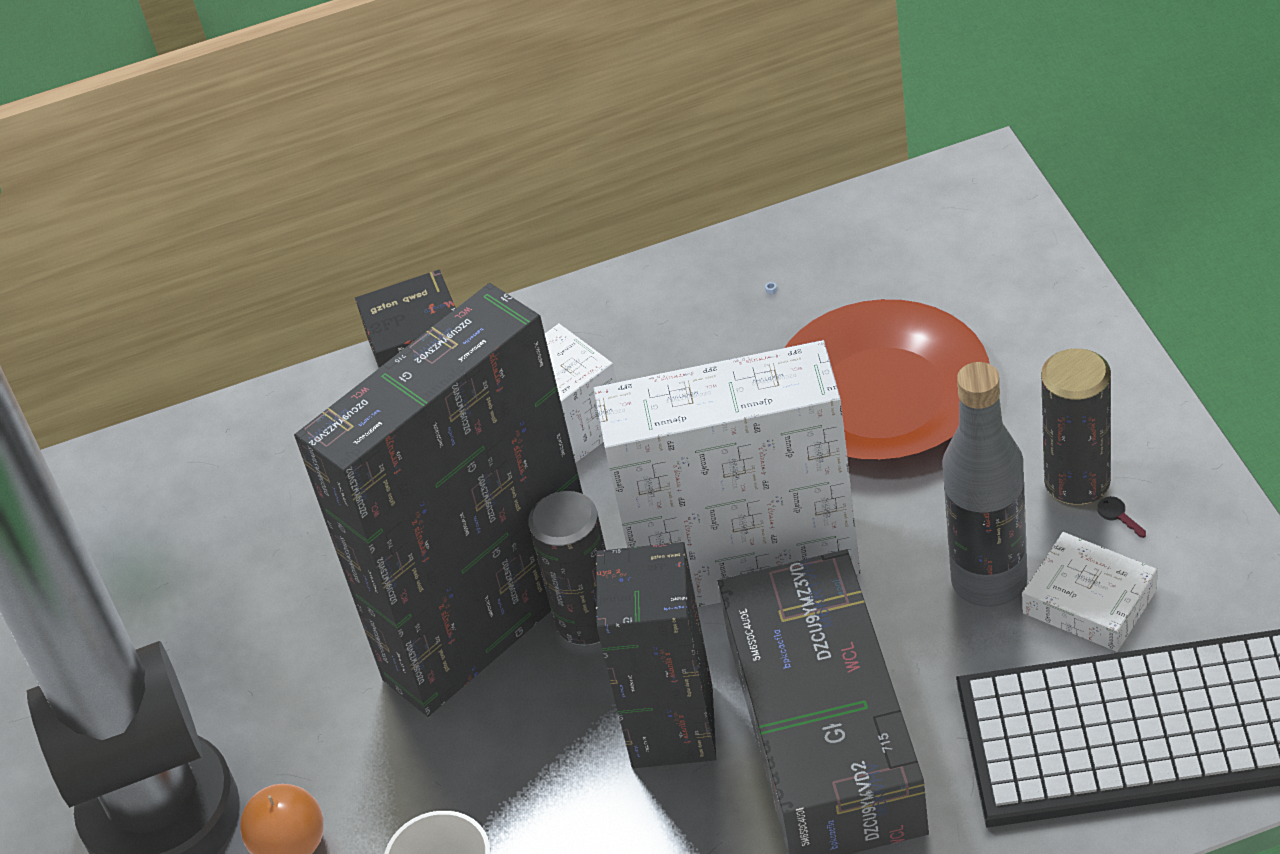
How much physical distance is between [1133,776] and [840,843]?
0.218 meters

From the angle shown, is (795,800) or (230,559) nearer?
(795,800)

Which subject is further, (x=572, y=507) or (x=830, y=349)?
(x=830, y=349)

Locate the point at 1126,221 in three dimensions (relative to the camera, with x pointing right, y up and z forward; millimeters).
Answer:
(690, 291, 3537)

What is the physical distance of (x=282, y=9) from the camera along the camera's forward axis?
13.579ft

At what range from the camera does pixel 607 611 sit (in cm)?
176.6

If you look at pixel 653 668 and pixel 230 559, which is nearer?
pixel 653 668

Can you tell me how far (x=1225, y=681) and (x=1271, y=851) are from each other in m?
1.066

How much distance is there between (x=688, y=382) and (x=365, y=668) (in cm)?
36.3

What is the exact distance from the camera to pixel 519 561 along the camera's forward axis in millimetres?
1936

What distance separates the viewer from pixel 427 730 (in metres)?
1.939

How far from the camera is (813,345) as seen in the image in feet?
6.138

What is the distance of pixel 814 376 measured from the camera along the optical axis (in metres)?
1.850

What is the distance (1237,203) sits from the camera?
353.0 cm

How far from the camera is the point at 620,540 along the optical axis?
204.1 cm

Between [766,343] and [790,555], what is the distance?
0.903 feet

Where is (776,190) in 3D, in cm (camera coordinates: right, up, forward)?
(14.8, 25.7, 271.2)
